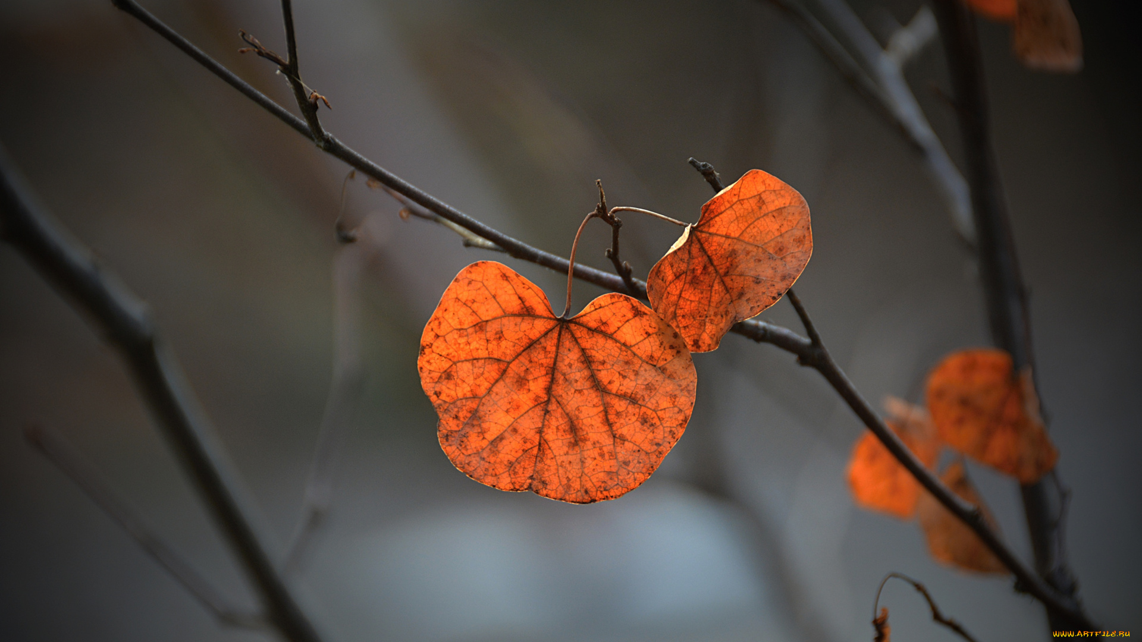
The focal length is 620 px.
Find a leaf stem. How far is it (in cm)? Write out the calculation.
Location: (572, 260)
Opposite edges: (561, 318), (601, 189)
Apparent span = sqrt((601 - 561)**2 + (318 - 189)**2) = 135 px
Physical span ~ 2.9 cm
Depth = focal length * physical span / apparent span = 620 * 2.9 / 135 = 13.3 cm
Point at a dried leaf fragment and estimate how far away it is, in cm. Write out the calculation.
Location: (552, 386)
Opposite edges: (422, 345), (682, 430)
Apparent span = sqrt((682 - 422)**2 + (430 - 345)**2) = 274 px
Physical span ~ 6.4 cm
Depth = focal length * physical span / apparent span = 620 * 6.4 / 274 = 14.5 cm
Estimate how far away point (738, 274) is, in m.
0.14
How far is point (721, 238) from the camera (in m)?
0.14
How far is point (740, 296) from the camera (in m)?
0.14
